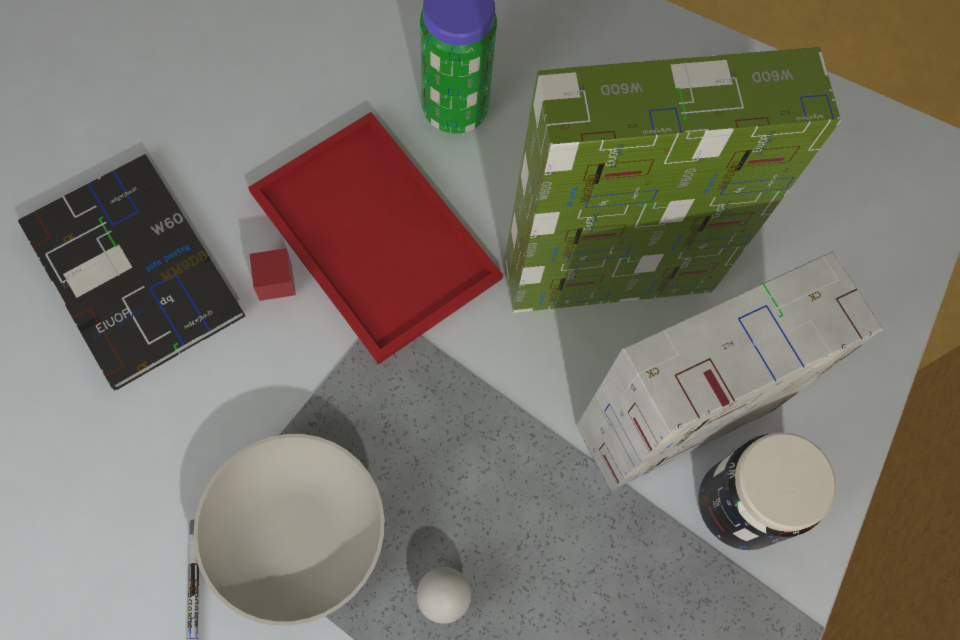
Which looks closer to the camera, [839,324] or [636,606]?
[839,324]

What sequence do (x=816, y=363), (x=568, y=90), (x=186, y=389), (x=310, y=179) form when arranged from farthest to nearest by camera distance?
(x=310, y=179) > (x=186, y=389) > (x=816, y=363) > (x=568, y=90)

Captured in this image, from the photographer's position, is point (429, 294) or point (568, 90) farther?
point (429, 294)

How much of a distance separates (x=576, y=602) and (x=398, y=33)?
22.29 inches

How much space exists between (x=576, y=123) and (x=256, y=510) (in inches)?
16.45

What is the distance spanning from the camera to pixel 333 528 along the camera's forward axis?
2.589ft

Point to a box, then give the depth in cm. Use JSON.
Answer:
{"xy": [658, 172], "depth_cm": 63.9}

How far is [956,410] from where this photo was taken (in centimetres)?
122.2

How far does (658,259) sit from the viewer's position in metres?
0.787

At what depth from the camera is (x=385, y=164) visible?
904 mm

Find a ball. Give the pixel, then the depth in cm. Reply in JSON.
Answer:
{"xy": [443, 595], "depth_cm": 73.8}

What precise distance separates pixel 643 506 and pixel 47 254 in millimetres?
562

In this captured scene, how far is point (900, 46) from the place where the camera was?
1.891m

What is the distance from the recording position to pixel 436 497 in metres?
0.805

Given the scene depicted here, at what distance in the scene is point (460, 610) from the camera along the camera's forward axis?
0.744 meters

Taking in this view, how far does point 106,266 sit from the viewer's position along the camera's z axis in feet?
2.789

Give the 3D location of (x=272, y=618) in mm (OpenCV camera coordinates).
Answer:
(-158, 228, 736)

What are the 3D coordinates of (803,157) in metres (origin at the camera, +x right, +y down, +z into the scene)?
(0.216, -0.108, 0.645)

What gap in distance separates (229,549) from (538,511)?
0.252 m
